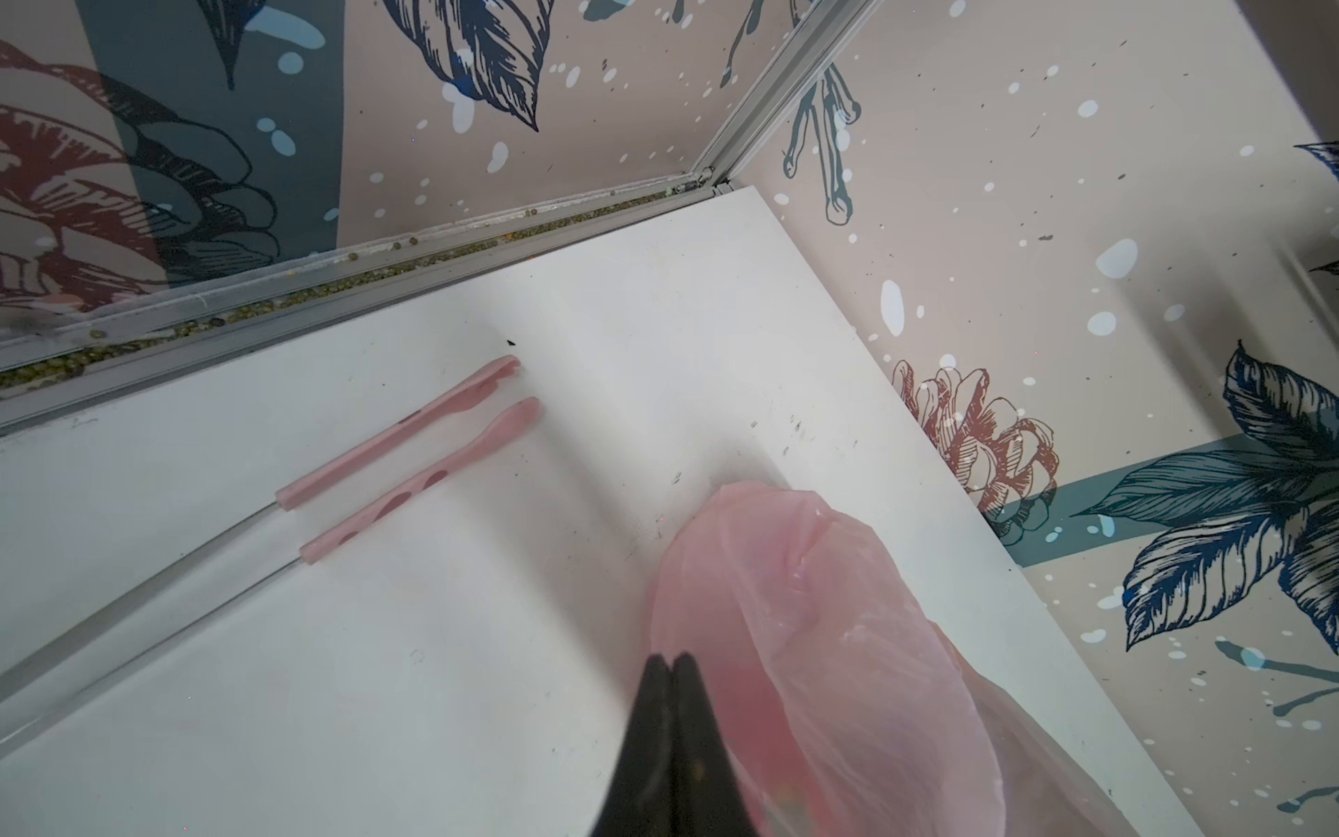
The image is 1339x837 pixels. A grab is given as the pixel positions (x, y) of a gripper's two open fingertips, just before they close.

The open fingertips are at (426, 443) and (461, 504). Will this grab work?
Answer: Yes

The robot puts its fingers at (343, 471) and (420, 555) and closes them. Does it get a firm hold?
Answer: No

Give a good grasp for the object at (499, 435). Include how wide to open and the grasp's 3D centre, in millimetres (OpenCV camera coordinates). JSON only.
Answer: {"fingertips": [[411, 460], [444, 507]], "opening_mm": 28, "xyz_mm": [-123, 37, 242]}

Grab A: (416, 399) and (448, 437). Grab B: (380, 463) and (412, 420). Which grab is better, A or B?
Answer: A

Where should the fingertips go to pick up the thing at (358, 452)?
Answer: [[381, 418], [413, 463]]

